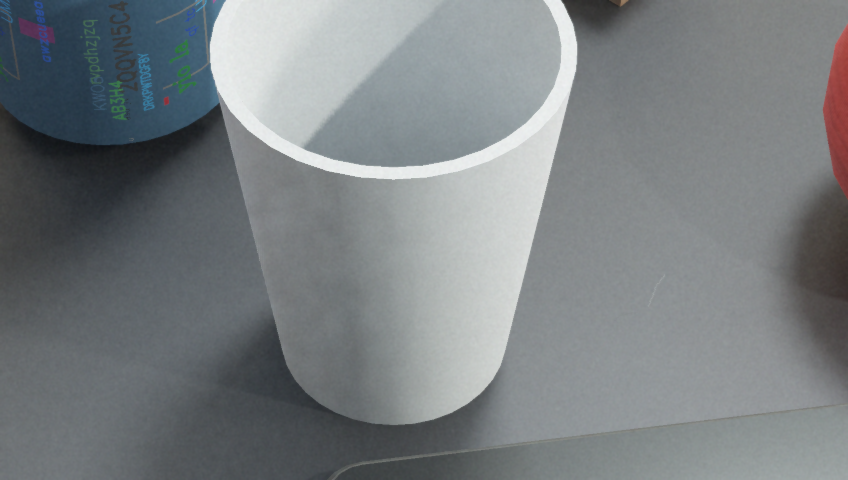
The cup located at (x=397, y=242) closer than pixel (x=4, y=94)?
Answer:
Yep
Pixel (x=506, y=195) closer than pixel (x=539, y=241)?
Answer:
Yep
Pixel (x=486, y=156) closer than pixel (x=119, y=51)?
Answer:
Yep
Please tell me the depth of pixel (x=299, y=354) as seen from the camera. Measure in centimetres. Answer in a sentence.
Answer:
I'd estimate 49.4 cm.
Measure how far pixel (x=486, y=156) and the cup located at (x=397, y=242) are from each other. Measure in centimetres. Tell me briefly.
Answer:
About 2.6 cm.
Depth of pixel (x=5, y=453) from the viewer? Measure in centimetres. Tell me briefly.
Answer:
Maybe 49.5 cm.
